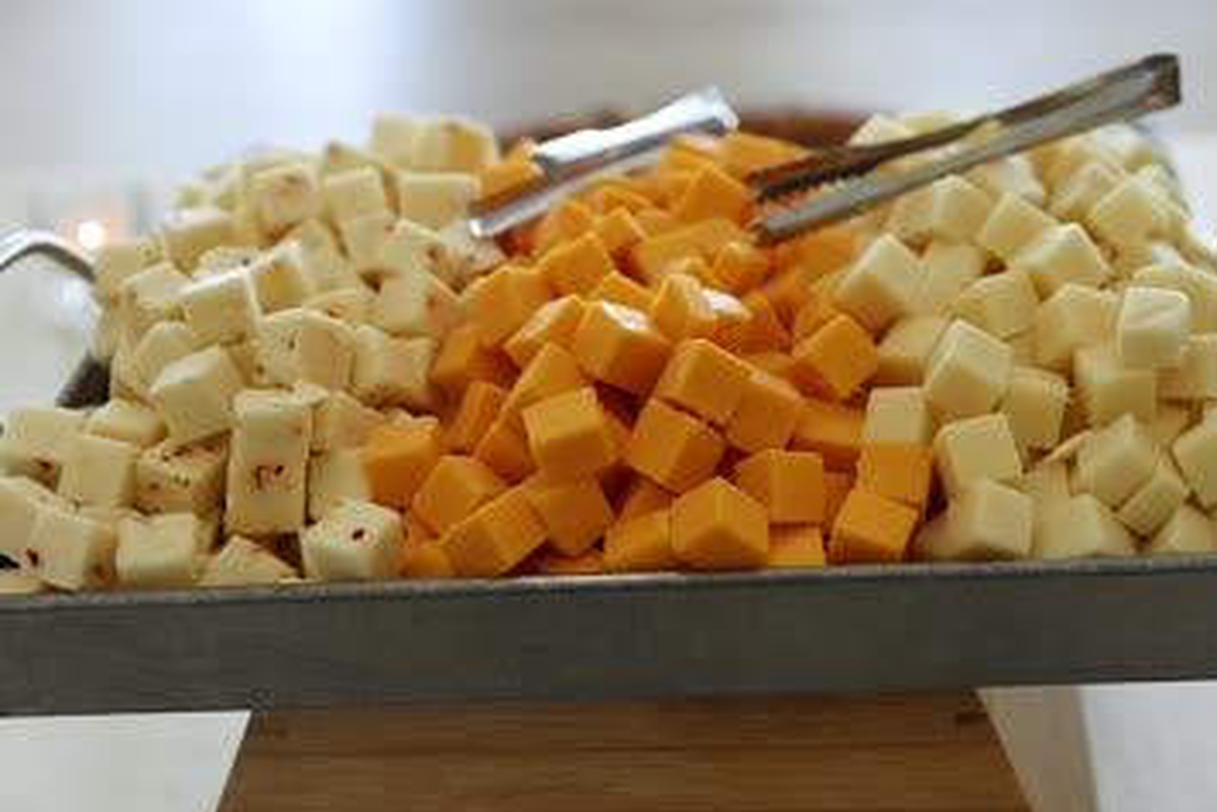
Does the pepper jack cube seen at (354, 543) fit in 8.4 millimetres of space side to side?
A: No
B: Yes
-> A
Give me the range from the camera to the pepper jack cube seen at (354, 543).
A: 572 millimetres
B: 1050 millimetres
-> A
